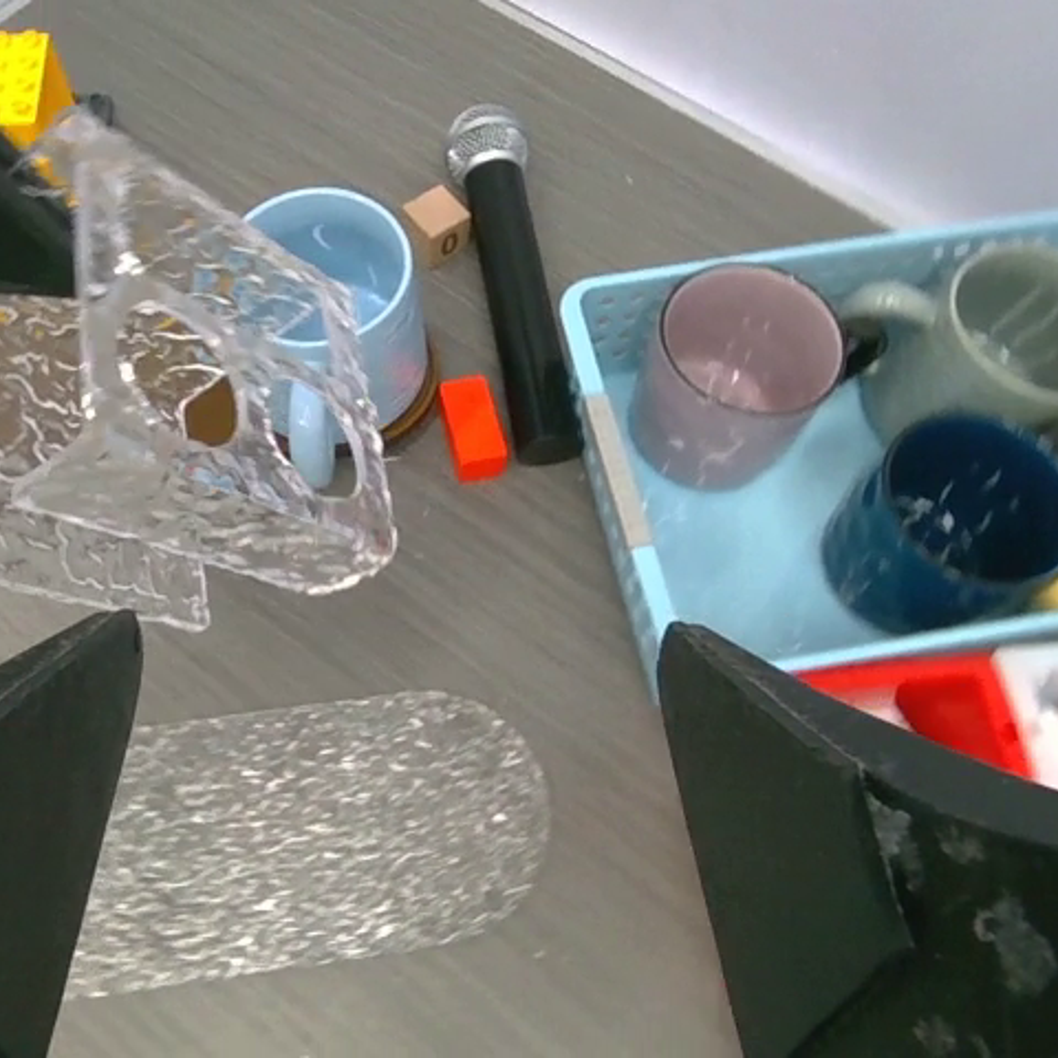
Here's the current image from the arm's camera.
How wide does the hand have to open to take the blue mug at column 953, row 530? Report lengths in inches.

Close to 4.4 inches.

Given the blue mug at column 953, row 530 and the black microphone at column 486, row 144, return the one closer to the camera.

Closer: the blue mug

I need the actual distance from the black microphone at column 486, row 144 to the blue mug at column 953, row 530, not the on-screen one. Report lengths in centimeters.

About 33.2 centimeters apart.

